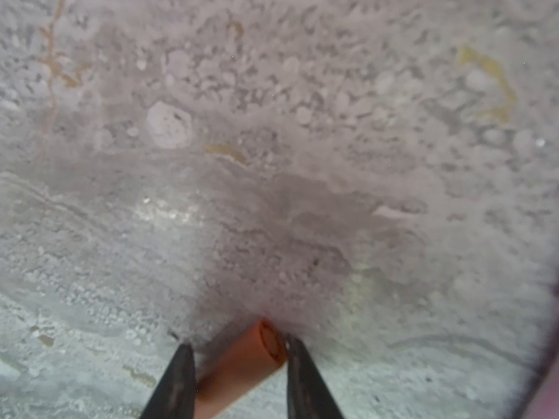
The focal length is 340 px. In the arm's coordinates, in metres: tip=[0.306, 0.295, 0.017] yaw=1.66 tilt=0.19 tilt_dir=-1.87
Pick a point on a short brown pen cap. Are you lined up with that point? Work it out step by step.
Short brown pen cap: pixel (238, 370)
Where the gripper would land: (234, 361)
Offset right in the image ≈ 0.001 m
Offset up in the image ≈ 0.001 m
Image right, in the arm's axes = (cos(yaw), sin(yaw)) = (cos(1.66), sin(1.66)) = (-0.089, 0.996)
Image up, in the arm's axes = (-sin(yaw), cos(yaw)) = (-0.996, -0.089)
Move = offset right · image right + offset up · image up = 0.001 · (-0.089, 0.996) + 0.001 · (-0.996, -0.089) = (-0.001, 0.001) m
Target = tip + move = (0.306, 0.295) + (-0.001, 0.001) = (0.305, 0.296) m
Length of the move = √((-0.001)² + 0.001²) = 0.001 m
Lined up (within 0.02 m)? 0.001 < 0.02, so yes
